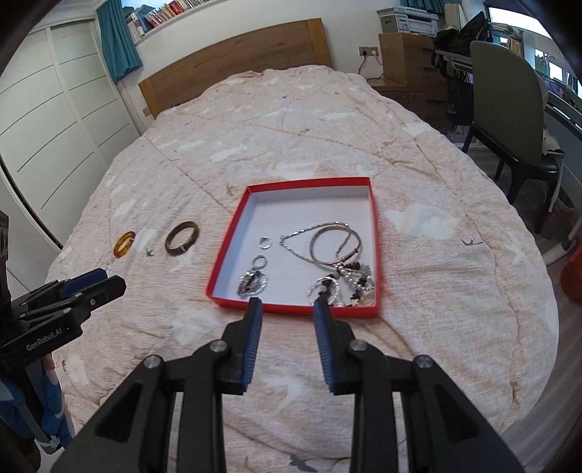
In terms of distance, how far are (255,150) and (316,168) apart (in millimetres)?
221

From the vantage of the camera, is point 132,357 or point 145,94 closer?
point 132,357

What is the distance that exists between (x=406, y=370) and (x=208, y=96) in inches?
60.19

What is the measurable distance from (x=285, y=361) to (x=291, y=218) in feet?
0.712

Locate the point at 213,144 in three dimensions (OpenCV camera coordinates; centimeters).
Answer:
(-25.1, -33.7, 66.6)

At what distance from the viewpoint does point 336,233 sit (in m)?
0.311

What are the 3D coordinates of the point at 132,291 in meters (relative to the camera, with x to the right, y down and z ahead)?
(-0.285, 0.084, 0.330)

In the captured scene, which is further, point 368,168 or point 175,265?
point 368,168

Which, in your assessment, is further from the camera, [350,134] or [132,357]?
[350,134]

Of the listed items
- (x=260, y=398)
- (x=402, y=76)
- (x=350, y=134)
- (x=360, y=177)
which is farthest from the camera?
(x=402, y=76)

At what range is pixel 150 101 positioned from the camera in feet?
4.471

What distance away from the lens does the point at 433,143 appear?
0.385m

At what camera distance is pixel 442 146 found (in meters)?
0.368

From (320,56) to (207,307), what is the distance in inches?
71.56

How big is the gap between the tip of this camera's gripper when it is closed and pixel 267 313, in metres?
0.135

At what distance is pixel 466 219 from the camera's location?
256 mm

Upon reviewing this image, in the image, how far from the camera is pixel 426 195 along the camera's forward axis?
1.017 ft

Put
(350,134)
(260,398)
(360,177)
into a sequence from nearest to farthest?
(260,398)
(360,177)
(350,134)

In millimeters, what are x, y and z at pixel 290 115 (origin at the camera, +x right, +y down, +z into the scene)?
(7, -455, 691)

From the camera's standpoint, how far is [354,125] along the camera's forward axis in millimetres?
522

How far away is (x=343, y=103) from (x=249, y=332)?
83.2 centimetres

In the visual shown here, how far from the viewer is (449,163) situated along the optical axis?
1.104ft

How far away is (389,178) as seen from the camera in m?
0.355

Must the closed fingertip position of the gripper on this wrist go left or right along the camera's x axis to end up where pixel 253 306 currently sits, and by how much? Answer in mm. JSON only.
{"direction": "left", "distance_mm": 18}

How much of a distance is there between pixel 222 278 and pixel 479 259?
0.351 metres

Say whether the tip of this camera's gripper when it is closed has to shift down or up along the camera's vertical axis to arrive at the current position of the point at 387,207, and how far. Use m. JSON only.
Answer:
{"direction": "up", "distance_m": 0.093}

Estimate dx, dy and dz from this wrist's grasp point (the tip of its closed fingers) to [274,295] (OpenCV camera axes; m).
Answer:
(-0.018, 0.027, 0.149)
